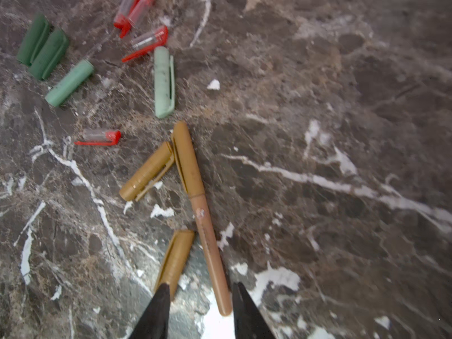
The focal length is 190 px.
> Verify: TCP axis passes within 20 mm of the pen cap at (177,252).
No
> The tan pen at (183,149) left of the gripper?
Yes
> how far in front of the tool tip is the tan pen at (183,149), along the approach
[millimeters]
79 mm
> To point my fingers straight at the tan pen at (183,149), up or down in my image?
Up
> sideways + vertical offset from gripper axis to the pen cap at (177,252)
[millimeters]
17 mm left, 28 mm down
